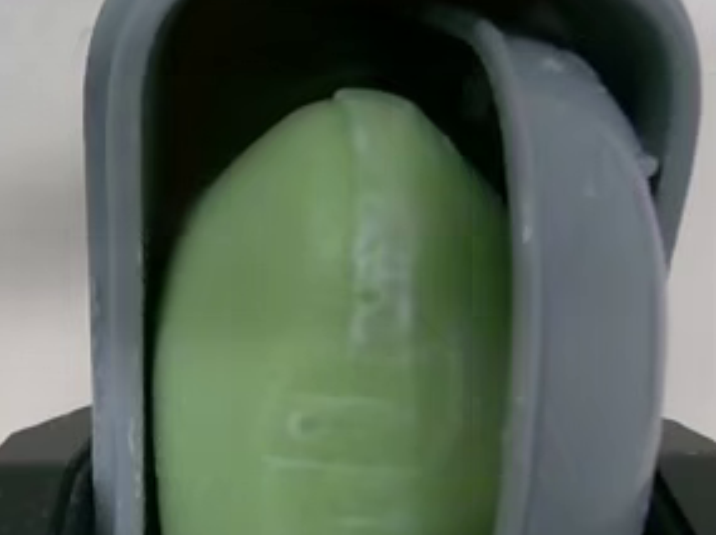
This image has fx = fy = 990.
The depth of the spot at (450, 440) is 0.062 m.
The distance between the lens and the spot at (415, 214) is 0.062 m.
In camera coordinates, the spot at (337, 385) has a depth of 0.061 m.
The distance between the camera and the spot at (558, 438) comes out to 0.061 m.
The spot at (358, 209) is at a depth of 0.061 m.
The spot at (558, 438) and the spot at (448, 317) are 0.010 m apart.
